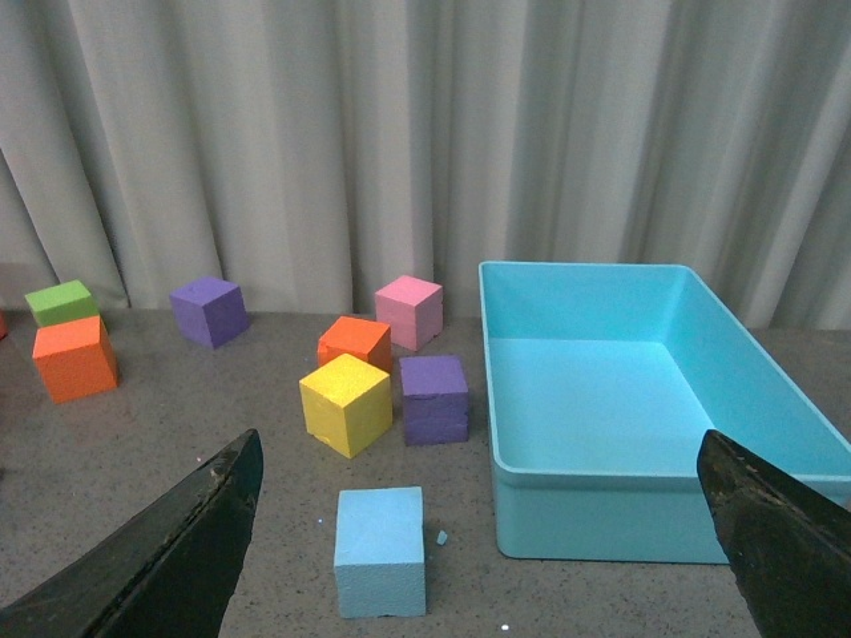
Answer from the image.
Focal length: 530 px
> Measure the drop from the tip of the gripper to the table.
27.9 cm
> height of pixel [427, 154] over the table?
20.3 cm
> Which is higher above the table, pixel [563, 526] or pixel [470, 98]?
pixel [470, 98]
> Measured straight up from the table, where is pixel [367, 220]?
11.6 cm
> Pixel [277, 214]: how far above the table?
13.5 cm
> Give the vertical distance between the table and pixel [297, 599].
0.0 cm
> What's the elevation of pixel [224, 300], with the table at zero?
5.1 cm
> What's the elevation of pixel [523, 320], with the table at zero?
2.1 cm
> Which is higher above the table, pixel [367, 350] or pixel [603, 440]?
pixel [367, 350]
